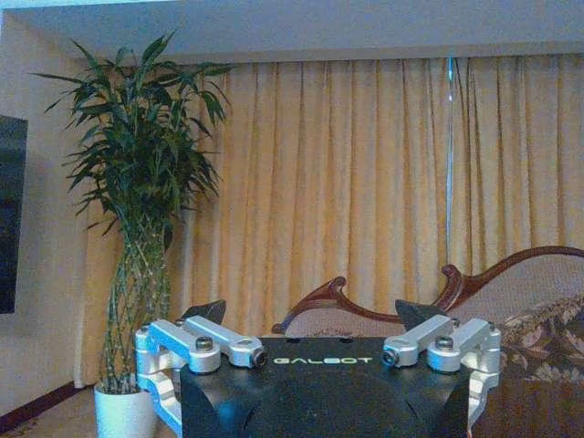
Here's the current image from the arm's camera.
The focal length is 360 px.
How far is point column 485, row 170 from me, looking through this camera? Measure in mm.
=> 2339 millimeters
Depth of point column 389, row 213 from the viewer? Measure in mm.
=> 2367 millimeters
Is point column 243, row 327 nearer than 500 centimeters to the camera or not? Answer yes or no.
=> yes
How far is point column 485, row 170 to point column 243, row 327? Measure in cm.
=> 191.4 centimeters
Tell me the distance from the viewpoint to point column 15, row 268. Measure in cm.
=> 171.8 centimeters
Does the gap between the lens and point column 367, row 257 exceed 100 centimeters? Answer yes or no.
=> yes
